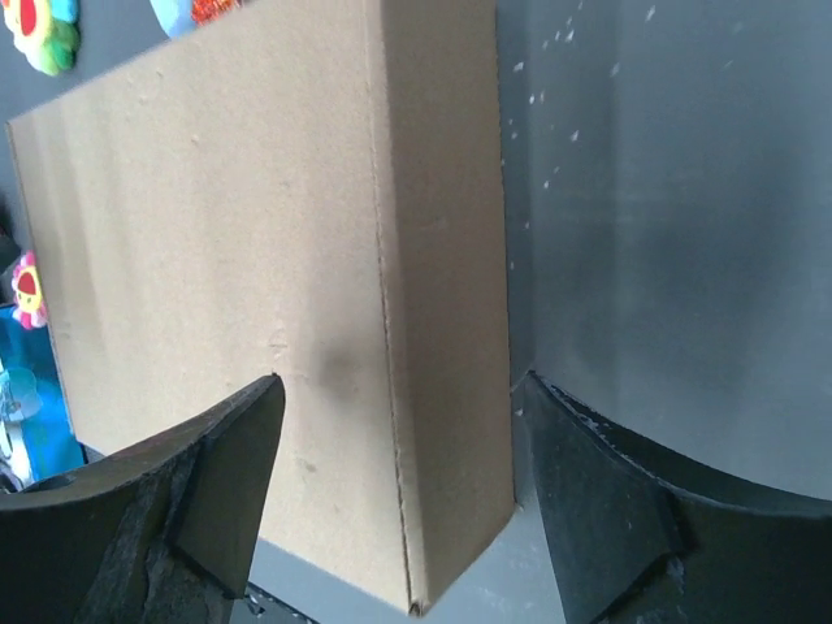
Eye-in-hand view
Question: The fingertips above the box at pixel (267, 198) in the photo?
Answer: No

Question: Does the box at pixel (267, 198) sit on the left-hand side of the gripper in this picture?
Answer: Yes

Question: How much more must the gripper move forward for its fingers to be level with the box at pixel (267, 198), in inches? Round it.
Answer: Around 2 inches

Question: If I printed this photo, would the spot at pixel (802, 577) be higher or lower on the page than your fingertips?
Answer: Lower

